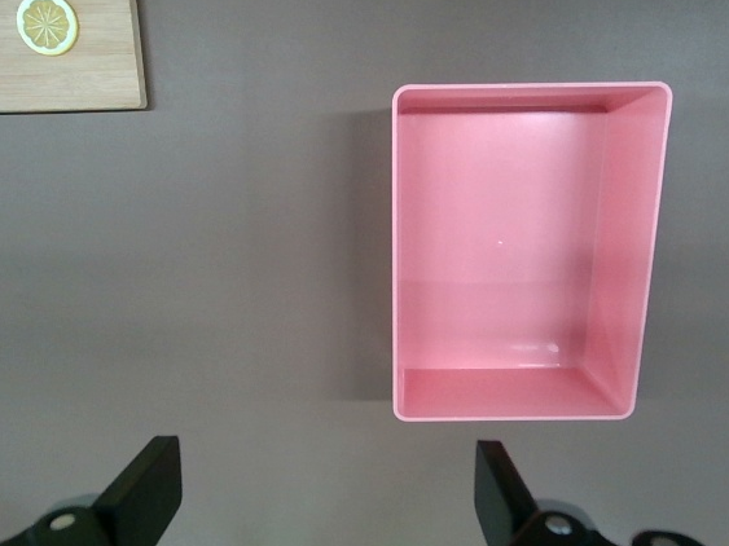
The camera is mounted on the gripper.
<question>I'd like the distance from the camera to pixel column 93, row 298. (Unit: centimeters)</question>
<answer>58.6</answer>
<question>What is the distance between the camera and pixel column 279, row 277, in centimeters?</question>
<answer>57.5</answer>
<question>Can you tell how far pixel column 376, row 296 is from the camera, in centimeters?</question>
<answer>57.7</answer>
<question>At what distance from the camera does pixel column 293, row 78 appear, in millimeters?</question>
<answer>521</answer>
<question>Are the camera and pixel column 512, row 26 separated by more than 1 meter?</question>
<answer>No.</answer>
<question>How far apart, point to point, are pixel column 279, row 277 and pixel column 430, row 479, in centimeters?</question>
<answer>32.0</answer>
